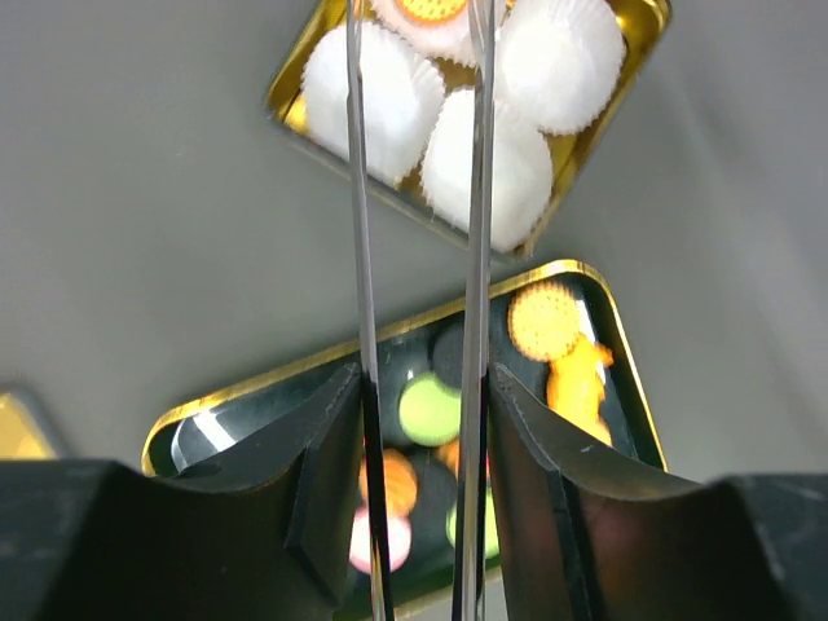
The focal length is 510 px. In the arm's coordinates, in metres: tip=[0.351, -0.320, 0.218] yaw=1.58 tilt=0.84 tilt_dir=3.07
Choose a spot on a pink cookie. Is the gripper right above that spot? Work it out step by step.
Pink cookie: at (397, 524)
Spot straight below the gripper: (403, 331)
Offset right in the image ≈ -0.004 m
Offset up in the image ≈ -0.132 m
Image right, in the arm's axes = (cos(yaw), sin(yaw)) = (cos(1.58), sin(1.58)) = (-0.009, 1.000)
Image up, in the arm's axes = (-sin(yaw), cos(yaw)) = (-1.000, -0.009)
Move = offset right × image right + offset up × image up = -0.004 × (-0.009, 1.000) + (-0.132) × (-1.000, -0.009) = (0.132, -0.003) m
Target = tip + move = (0.351, -0.320) + (0.132, -0.003) = (0.483, -0.323) m
Distance to move = √(0.132² + (-0.003)²) = 0.132 m
Lined up (within 0.02 m)? 0.132 ≥ 0.02, so no
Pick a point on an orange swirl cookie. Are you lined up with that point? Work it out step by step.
Orange swirl cookie: at (545, 317)
Spot straight below the gripper: (403, 331)
Offset right in the image ≈ 0.093 m
Offset up in the image ≈ 0.008 m
Image right, in the arm's axes = (cos(yaw), sin(yaw)) = (cos(1.58), sin(1.58)) = (-0.009, 1.000)
Image up, in the arm's axes = (-sin(yaw), cos(yaw)) = (-1.000, -0.009)
Move = offset right × image right + offset up × image up = 0.093 × (-0.009, 1.000) + 0.008 × (-1.000, -0.009) = (-0.009, 0.093) m
Target = tip + move = (0.351, -0.320) + (-0.009, 0.093) = (0.342, -0.227) m
Distance to move = √((-0.009)² + 0.093²) = 0.093 m
Lined up (within 0.02 m)? 0.093 ≥ 0.02, so no
